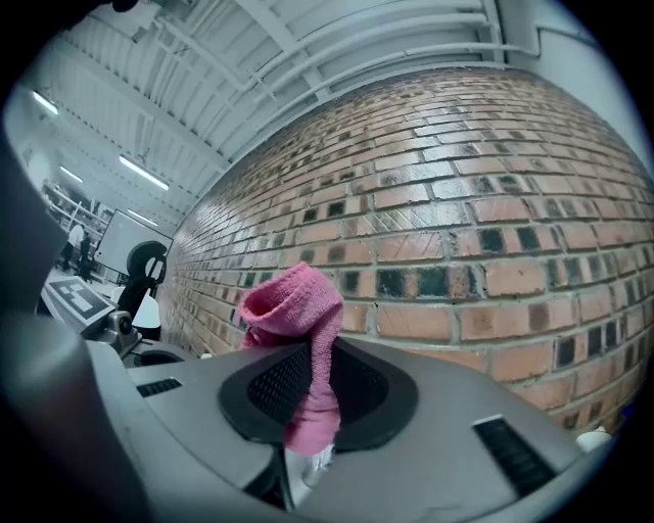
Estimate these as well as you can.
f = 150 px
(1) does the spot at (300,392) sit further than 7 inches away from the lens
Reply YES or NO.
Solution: NO
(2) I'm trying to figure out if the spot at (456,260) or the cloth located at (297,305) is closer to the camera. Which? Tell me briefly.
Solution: Closer: the cloth located at (297,305)
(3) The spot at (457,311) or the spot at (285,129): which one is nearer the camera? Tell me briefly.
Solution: Looks like the spot at (457,311).
